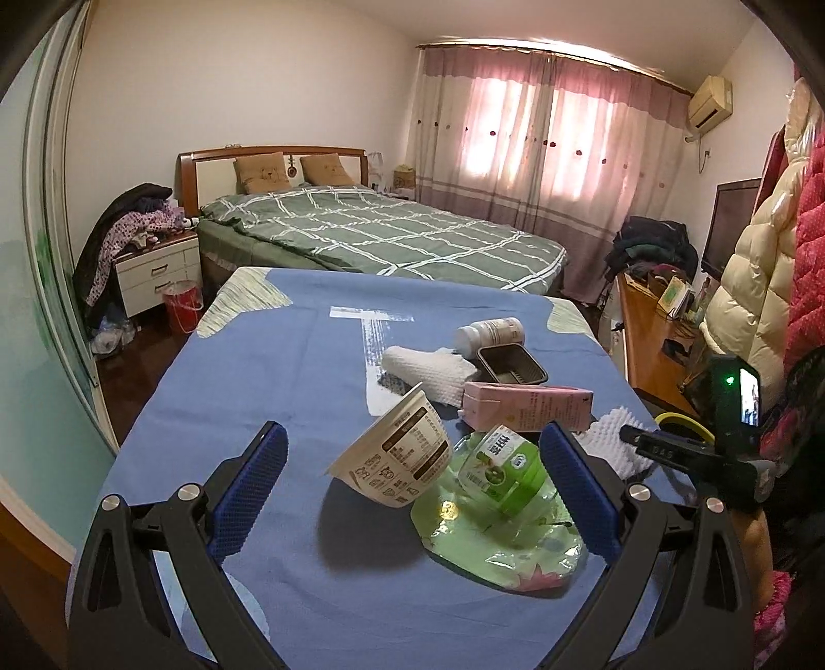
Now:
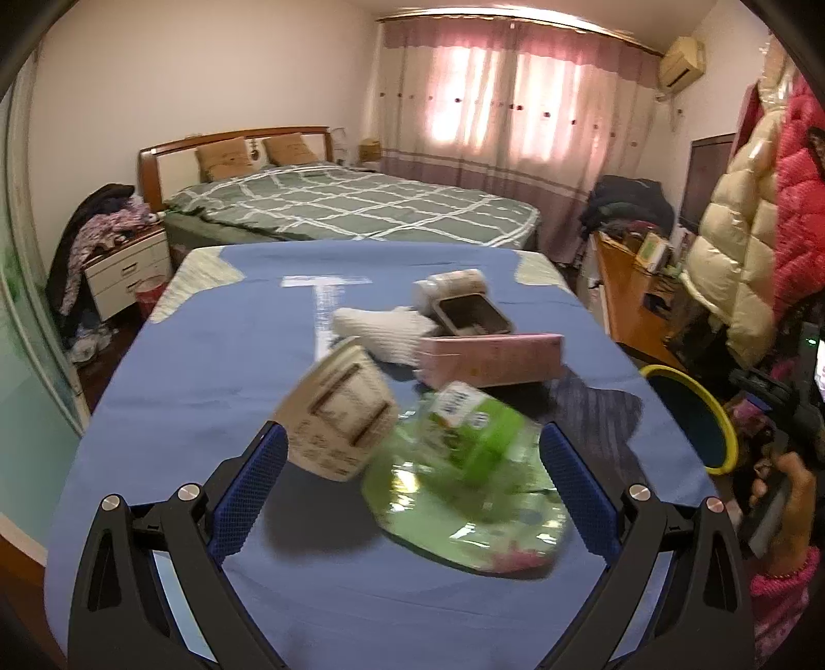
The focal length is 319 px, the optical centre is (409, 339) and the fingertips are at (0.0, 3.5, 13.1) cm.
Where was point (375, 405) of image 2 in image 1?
[436, 444]
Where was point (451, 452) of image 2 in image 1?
[492, 487]
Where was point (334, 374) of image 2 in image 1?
[406, 416]
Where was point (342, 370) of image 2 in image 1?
[412, 413]
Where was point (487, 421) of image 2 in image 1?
[524, 461]
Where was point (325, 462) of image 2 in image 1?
[388, 490]
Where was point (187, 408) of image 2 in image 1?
[238, 427]
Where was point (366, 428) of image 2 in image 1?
[428, 464]
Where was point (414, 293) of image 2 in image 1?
[458, 337]
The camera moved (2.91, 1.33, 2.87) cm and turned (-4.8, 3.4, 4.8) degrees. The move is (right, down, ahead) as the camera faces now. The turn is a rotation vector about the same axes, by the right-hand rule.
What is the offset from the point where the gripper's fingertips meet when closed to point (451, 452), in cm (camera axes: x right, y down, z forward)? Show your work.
Match in image 1: (492, 487)
Lens distortion: too large to triangulate
Depth by eye ≈ 18.9 cm
Right of the camera ≈ 2.6 cm
Down from the camera ≈ 7.1 cm
From the fingertips = (right, down, depth) − fingertips = (2.6, 7.1, 18.9) − (0.0, 3.5, 13.1) = (2.6, 3.6, 5.8) cm
Would the fingertips close on that exact spot? no
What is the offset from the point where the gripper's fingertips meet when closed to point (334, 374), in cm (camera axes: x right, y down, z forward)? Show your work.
Match in image 1: (406, 416)
Lens distortion: small
With the camera's turn undone = (406, 416) rotated by (4.8, -3.4, -4.8) degrees = (393, 389)
Disparity in x = 393 − 334 = 59 px
Pixels from centre = 393 − 409 = -16 px
Depth = (focal length × move right − pixels from centre × move ahead) / disparity = (319 × 2.91 − (-16) × 2.87) / 59 = (928.29 − (-45.92)) / 59 = 974.21 / 59 = 16.5 cm
Right of the camera = (x − centre x) × depth / focal length = (334 − 409) × 16.5 / 319 = -3.9 cm
Down from the camera = (y − centre y) × depth / focal length = (374 − 339) × 16.5 / 319 = 1.8 cm
From the fingertips = (right, down, depth) − fingertips = (-3.9, 1.8, 16.5) − (0.0, 3.5, 13.1) = (-3.9, -1.7, 3.4) cm
Would the fingertips close on that exact spot? no
